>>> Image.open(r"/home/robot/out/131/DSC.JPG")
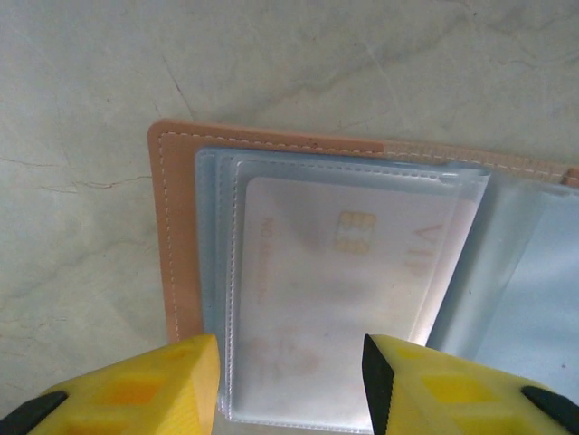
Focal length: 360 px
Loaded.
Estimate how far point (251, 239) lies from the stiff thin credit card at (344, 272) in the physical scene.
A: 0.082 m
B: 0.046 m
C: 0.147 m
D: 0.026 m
D
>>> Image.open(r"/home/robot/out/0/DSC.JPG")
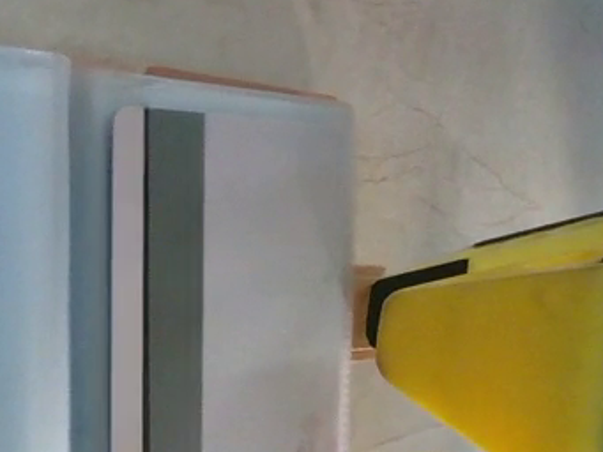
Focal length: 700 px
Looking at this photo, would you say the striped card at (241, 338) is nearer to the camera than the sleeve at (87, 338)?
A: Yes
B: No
B
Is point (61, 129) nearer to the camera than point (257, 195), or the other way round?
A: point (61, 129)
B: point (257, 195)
A
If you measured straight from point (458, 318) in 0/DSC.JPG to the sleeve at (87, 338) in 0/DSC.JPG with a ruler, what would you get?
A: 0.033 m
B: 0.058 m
B
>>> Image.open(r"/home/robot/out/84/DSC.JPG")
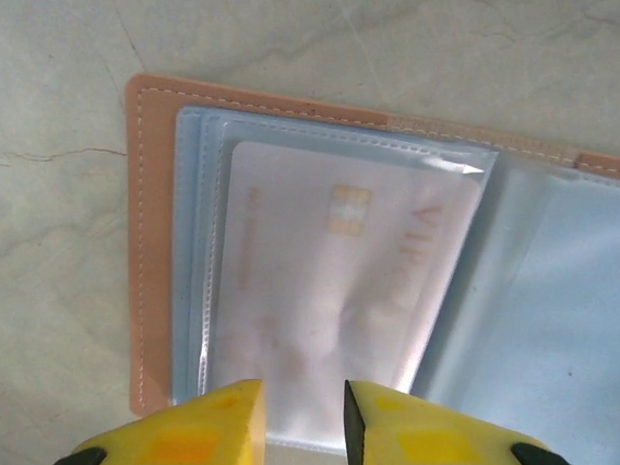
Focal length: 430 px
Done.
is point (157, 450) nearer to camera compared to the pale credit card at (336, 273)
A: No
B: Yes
B
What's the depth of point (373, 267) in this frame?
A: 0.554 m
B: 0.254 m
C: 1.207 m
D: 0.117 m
D
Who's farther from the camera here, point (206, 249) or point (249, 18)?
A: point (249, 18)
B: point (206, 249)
B
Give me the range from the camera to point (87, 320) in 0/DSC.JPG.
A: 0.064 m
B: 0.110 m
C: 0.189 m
B
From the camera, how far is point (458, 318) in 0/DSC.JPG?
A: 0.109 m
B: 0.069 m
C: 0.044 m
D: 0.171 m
A
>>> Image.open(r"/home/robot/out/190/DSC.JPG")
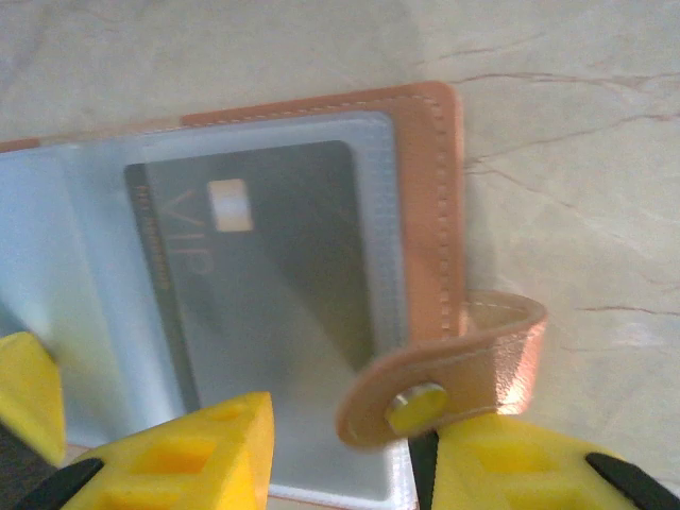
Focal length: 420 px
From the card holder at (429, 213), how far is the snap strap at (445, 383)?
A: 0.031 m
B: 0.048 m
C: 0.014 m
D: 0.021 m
A
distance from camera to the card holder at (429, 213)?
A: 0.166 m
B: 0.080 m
B
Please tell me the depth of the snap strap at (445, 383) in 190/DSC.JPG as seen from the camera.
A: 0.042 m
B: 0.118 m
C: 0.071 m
C
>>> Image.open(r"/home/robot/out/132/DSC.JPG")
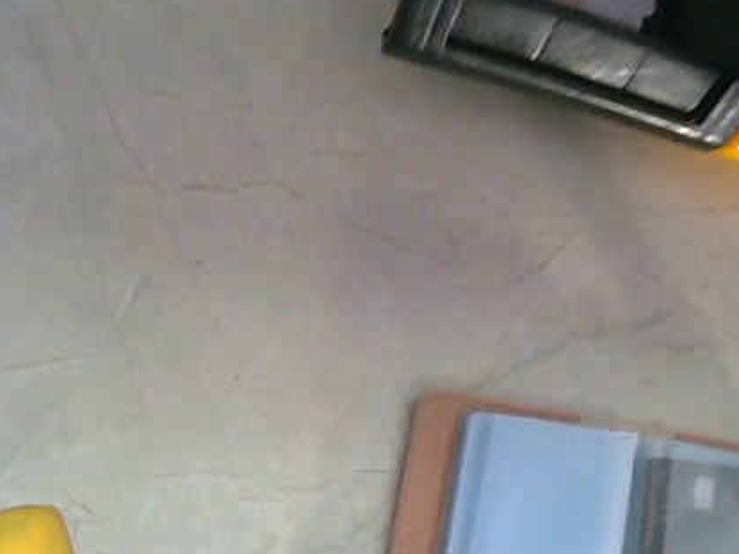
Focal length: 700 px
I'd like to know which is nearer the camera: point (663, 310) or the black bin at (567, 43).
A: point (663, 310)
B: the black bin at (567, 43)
B
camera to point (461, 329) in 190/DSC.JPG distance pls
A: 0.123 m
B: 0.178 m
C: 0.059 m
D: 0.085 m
D
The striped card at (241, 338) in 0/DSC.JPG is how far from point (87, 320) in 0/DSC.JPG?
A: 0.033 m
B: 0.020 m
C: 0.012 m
A
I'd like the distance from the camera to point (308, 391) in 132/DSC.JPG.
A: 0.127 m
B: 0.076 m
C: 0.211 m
C
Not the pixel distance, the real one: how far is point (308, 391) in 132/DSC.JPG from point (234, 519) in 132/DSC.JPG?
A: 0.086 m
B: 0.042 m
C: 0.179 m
B
